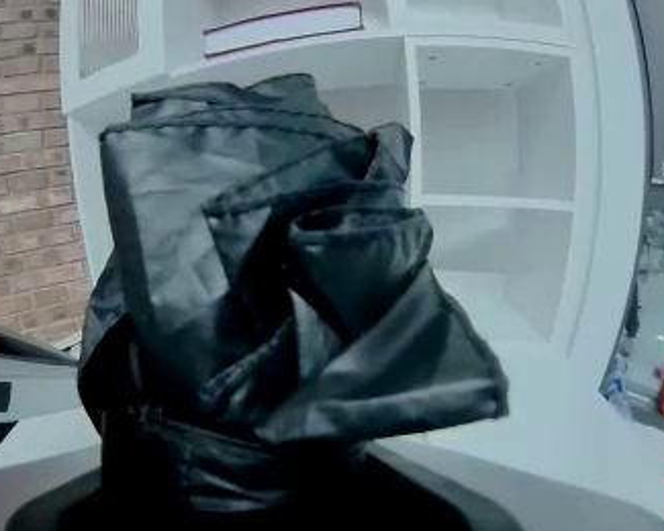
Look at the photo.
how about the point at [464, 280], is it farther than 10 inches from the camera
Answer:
Yes
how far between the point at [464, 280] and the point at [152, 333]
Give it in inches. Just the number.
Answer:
29.7
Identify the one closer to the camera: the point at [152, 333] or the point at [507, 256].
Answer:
point at [152, 333]
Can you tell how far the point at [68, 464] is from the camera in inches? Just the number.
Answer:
2.2
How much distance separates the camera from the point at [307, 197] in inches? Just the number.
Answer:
2.9
